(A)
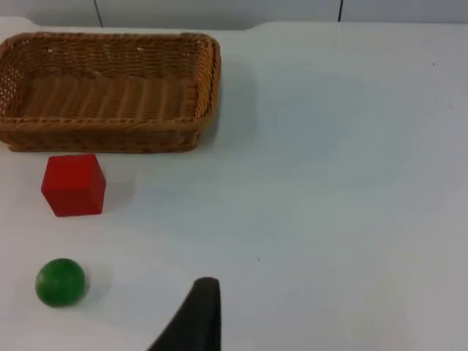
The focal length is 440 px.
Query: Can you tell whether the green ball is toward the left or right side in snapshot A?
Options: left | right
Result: left
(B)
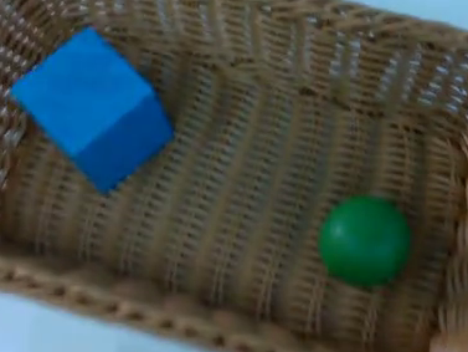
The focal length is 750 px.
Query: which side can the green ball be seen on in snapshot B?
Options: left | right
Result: right
